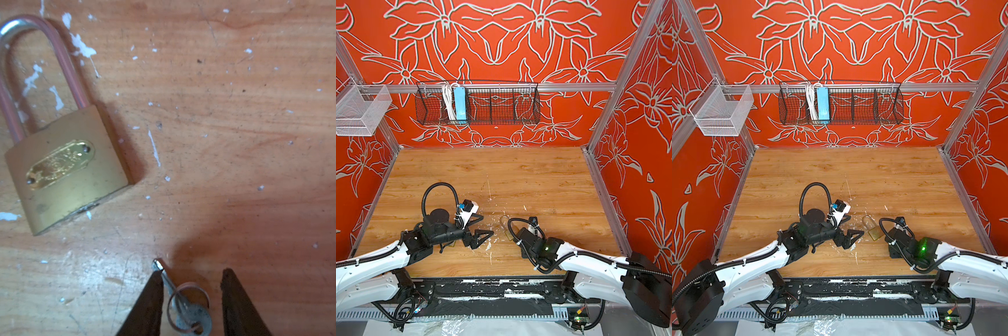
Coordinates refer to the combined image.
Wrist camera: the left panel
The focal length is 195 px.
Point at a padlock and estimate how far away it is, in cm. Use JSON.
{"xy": [66, 169], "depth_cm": 9.9}
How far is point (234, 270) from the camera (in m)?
0.106
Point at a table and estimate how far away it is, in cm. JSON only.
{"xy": [313, 120], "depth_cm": 11.0}
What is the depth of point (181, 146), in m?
0.113
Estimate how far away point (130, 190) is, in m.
0.112
